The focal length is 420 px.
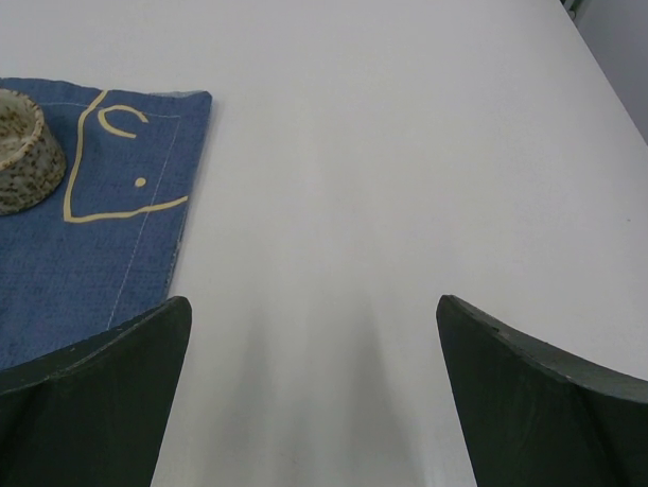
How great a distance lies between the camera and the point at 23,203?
0.803 ft

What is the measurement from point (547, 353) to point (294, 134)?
236mm

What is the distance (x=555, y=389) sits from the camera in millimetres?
78

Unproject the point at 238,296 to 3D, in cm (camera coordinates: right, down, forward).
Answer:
(-4.7, 2.9, 22.7)

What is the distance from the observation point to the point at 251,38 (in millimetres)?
354

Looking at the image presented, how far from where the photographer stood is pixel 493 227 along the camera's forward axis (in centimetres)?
26.0

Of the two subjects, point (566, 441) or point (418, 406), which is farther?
point (418, 406)

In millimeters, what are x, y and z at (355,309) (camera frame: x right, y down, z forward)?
(17, 36, 227)

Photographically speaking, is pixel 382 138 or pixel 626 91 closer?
pixel 382 138

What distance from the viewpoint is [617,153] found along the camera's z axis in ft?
0.99

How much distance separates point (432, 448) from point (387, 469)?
23 mm

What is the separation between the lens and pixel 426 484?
7.21 inches

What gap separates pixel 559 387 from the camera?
0.252 ft

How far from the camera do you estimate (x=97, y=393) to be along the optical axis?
87 millimetres

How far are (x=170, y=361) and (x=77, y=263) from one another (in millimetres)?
138

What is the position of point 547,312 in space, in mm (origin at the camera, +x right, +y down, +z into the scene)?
(126, 39, 231)

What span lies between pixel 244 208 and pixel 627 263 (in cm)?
23.7

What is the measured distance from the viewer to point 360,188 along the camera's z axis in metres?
0.27

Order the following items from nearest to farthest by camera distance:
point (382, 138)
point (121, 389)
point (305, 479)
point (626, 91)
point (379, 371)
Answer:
point (121, 389) < point (305, 479) < point (379, 371) < point (382, 138) < point (626, 91)

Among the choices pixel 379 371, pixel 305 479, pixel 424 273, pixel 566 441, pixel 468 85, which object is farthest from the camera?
pixel 468 85

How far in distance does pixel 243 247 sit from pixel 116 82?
7.20 inches

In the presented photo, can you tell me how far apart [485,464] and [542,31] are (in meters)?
0.41

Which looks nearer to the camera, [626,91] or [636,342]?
[636,342]
